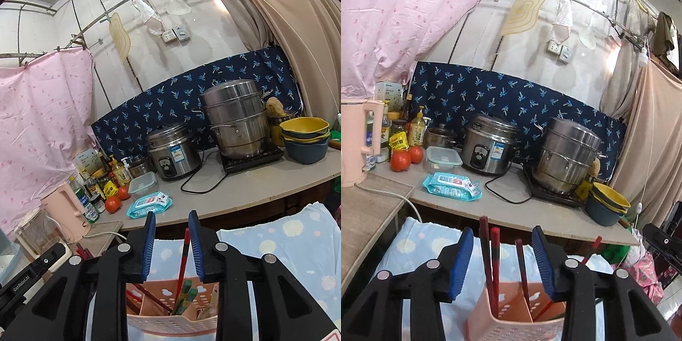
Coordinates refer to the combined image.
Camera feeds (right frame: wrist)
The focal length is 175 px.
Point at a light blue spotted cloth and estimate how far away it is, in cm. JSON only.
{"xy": [422, 248], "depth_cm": 35.2}
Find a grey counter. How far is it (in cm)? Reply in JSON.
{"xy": [473, 208], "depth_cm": 54.9}
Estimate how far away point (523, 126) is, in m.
0.995
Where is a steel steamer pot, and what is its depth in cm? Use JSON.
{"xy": [567, 159], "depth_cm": 68.6}
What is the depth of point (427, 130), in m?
0.866
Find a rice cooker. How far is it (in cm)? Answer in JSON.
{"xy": [490, 148], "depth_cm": 74.2}
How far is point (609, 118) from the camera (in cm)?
95.2
